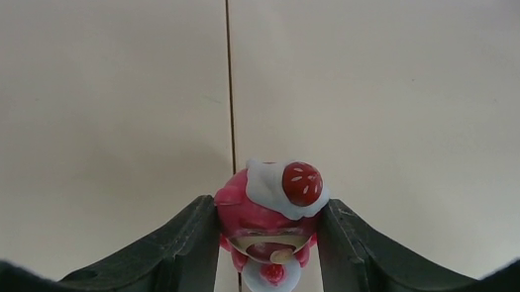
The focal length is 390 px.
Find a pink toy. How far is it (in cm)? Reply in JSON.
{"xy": [269, 205], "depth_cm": 12.5}
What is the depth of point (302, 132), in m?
0.225
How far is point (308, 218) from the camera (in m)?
0.128
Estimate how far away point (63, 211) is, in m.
0.199
